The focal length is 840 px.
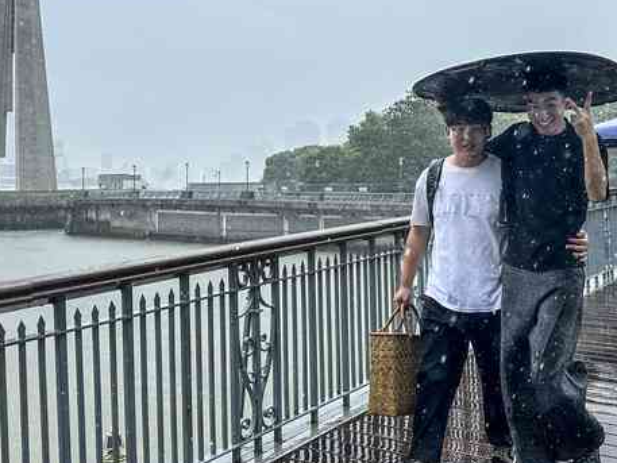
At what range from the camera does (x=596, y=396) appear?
5.03 meters

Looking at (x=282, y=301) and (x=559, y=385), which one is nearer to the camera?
(x=559, y=385)

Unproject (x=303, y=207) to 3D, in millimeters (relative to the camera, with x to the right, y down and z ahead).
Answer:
(-402, -1966, 67375)

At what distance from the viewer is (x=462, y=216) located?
3.42m

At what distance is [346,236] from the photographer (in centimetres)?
456

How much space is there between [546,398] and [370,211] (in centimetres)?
5778

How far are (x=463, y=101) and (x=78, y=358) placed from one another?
185 cm

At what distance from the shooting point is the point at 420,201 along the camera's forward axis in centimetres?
361

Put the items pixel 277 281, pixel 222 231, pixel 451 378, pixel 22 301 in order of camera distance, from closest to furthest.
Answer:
pixel 22 301, pixel 451 378, pixel 277 281, pixel 222 231

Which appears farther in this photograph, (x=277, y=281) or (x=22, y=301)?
(x=277, y=281)

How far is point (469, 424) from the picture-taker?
4541mm

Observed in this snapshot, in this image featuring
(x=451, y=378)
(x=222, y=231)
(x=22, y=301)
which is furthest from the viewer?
(x=222, y=231)

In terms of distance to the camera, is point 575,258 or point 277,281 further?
point 277,281

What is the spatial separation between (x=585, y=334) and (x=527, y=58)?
4.43 meters

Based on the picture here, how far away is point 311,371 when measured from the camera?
15.3ft

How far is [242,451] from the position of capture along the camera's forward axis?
4217mm

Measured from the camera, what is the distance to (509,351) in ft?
10.7

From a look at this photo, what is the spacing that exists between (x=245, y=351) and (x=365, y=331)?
4.07 ft

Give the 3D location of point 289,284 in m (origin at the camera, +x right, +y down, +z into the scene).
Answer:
(-0.10, 0.29, 4.63)

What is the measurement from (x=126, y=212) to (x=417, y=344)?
77.4 meters

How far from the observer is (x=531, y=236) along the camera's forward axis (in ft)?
10.3

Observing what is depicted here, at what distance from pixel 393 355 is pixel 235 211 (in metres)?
69.4

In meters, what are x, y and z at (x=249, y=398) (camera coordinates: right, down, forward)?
(-0.30, 0.86, 4.34)
